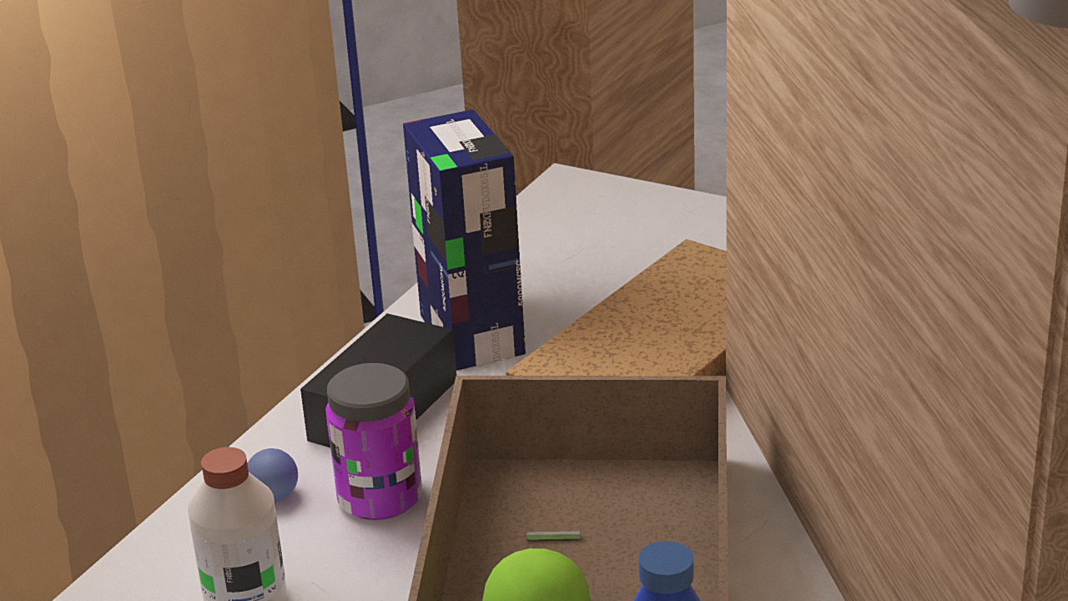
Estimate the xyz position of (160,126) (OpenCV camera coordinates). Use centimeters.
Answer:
(-34.3, -16.0, 174.7)

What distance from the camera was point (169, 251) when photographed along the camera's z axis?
1798 millimetres

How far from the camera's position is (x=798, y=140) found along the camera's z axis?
1.239 m

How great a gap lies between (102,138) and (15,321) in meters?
0.180

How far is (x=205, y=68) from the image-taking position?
1789 millimetres

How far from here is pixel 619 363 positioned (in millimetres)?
1503

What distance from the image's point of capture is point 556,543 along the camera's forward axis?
4.439 ft

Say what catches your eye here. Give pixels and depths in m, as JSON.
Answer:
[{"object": "box", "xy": [465, 235], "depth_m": 1.507}]

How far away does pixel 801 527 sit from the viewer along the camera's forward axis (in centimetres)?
136.0

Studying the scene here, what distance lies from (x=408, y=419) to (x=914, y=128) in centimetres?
47.8

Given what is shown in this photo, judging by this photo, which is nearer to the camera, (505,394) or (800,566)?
(800,566)

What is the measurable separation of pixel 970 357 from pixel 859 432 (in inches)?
8.26

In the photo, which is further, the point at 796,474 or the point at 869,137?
the point at 796,474

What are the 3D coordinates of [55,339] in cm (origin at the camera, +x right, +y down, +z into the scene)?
(-42.2, 3.4, 167.8)

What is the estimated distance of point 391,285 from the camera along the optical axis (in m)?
3.182

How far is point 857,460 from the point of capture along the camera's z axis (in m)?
1.217

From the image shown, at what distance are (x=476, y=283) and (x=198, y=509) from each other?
1.162ft

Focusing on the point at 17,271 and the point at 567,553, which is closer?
the point at 567,553
